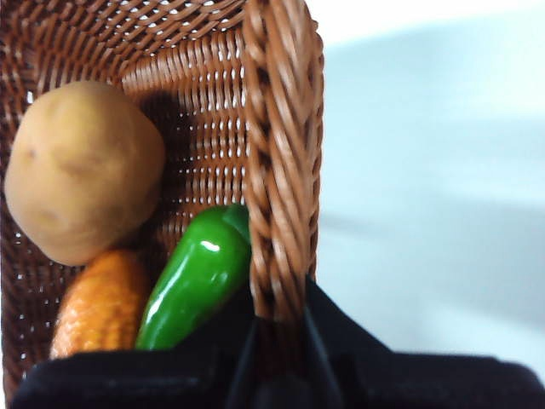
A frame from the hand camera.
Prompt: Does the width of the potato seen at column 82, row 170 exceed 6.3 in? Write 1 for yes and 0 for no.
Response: 0

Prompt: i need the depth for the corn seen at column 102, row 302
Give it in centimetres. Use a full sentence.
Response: The camera sees the corn seen at column 102, row 302 at a depth of 17.0 cm.

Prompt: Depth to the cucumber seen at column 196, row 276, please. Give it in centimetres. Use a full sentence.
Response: The cucumber seen at column 196, row 276 has a depth from the camera of 13.3 cm.

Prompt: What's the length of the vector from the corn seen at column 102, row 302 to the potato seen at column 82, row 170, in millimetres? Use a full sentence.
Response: A string stretched from the corn seen at column 102, row 302 to the potato seen at column 82, row 170 would measure 58 mm.

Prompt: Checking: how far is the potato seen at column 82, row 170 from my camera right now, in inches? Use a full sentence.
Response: The potato seen at column 82, row 170 sits 6.7 in from the camera.

